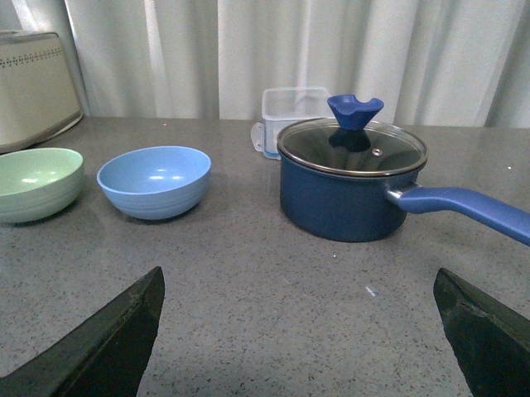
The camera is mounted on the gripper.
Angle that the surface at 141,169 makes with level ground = 70 deg
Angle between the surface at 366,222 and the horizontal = 84 deg
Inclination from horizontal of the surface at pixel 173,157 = 75 deg
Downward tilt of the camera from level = 30 deg
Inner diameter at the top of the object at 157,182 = 124 millimetres
